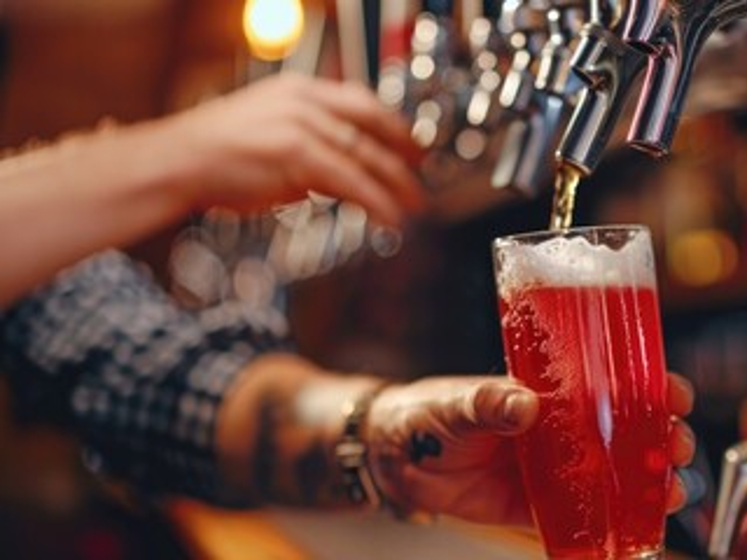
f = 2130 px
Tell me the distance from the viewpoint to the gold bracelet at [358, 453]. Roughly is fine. about 1.2 metres
